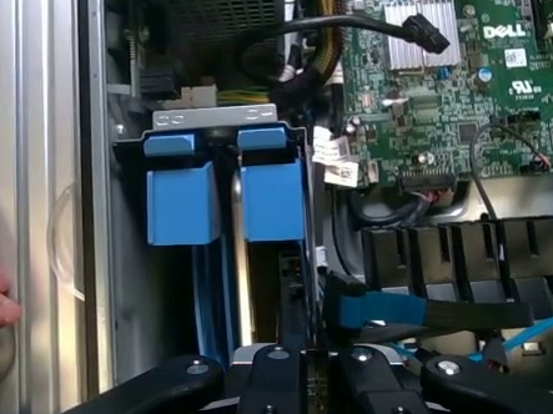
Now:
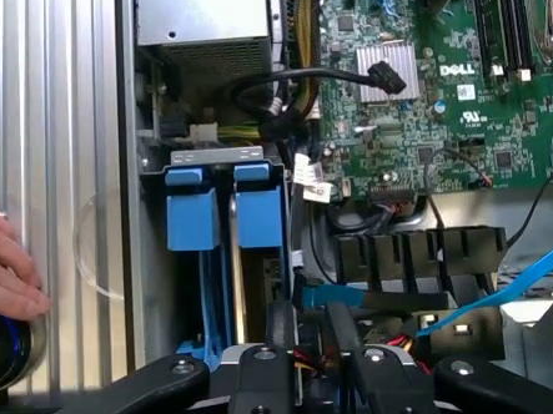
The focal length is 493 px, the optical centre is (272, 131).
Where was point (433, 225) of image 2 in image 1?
[477, 217]
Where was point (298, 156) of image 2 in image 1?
[318, 130]
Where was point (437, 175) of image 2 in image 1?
[482, 156]
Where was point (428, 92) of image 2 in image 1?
[470, 58]
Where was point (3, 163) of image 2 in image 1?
out of view
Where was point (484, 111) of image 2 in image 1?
[538, 80]
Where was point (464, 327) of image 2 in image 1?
[535, 345]
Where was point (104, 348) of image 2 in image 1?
[84, 364]
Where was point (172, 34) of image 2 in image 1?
out of view
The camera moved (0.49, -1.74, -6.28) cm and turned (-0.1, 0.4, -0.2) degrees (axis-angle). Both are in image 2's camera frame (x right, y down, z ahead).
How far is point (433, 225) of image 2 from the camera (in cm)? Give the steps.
Same point in image 1: (477, 217)
Lens distortion: small
Corrected for the turn = (477, 217) rotated by (0.1, -0.4, 0.2) degrees = (473, 217)
Disparity in x = 473 - 433 = 40 px
Pixels from centre = 473 - 272 = 201 px
Depth = (focal length * move right - pixels from centre * move ahead) / disparity = (493 * 0.49 - 201 * (-6.28)) / 40 = (241.57 - (-1262.28)) / 40 = 1503.85 / 40 = 37.6 cm
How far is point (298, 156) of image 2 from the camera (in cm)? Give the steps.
Same point in image 1: (318, 130)
Lens distortion: small
Corrected for the turn = (318, 130) rotated by (0.1, -0.4, 0.2) degrees = (315, 129)
Disparity in y = 129 - 156 = -27 px
Pixels from centre = 129 - 131 = -2 px
Depth = (focal length * move down - pixels from centre * move ahead) / disparity = (493 * (-1.74) - (-2) * (-6.28)) / (-27) = (-857.82 - 12.56) / (-27) = -870.38 / (-27) = 32.2 cm
